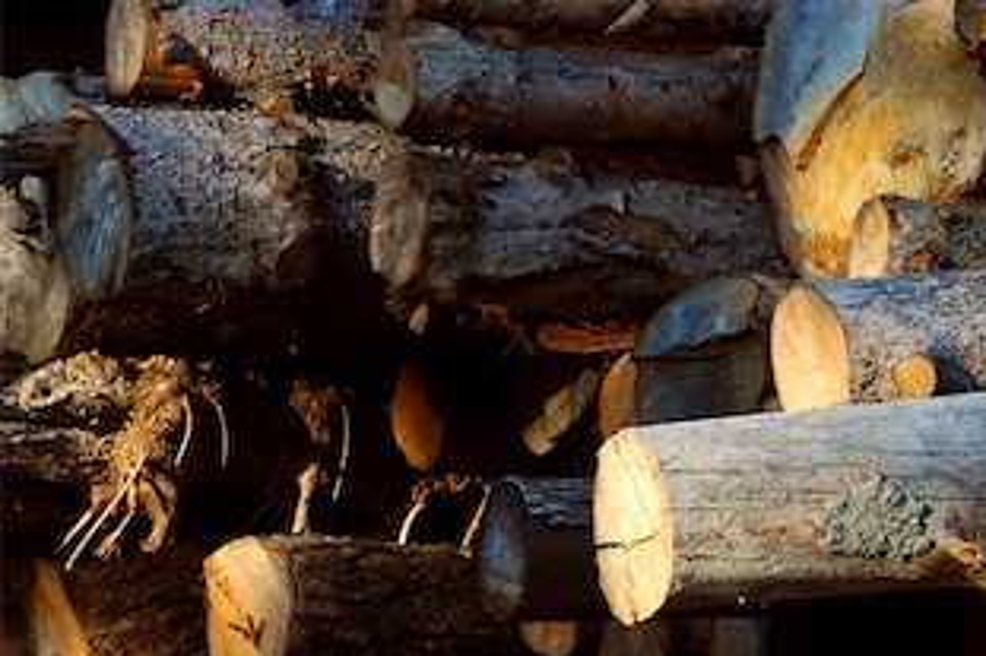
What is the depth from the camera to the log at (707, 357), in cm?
1014.1
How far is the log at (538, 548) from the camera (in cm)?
983.0
